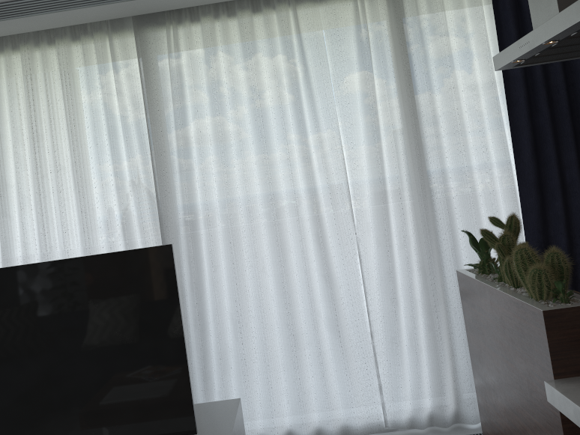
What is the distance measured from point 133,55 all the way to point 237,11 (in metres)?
0.67

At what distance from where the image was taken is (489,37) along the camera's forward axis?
3.79 meters

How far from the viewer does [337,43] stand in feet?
12.4

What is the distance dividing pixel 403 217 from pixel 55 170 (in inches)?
80.2

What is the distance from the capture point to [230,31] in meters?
3.79

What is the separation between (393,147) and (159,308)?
1.84m

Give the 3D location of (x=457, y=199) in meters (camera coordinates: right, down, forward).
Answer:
(0.95, -0.11, 3.84)

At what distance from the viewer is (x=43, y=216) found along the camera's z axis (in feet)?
12.5

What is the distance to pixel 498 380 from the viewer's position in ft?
8.82

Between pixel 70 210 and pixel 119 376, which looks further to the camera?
pixel 70 210

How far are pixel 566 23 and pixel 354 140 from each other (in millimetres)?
1813

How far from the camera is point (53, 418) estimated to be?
2.51 m

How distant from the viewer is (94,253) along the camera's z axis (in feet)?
12.6

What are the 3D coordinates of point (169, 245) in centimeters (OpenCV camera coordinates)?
(-45, 11, 248)

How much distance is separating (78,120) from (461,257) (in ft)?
7.73

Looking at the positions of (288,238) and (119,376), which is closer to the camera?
(119,376)

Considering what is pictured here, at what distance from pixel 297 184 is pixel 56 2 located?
1.63 metres

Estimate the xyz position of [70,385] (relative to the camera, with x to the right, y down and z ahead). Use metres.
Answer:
(-0.82, 0.62, 2.50)

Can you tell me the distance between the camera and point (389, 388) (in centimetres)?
385

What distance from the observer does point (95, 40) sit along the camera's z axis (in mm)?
3762
